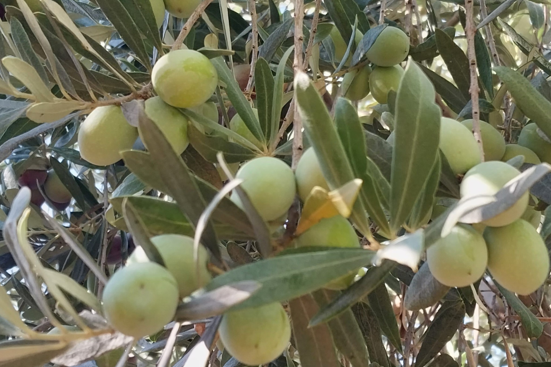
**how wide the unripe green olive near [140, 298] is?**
2.0 centimeters

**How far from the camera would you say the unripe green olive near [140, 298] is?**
25.2 centimeters

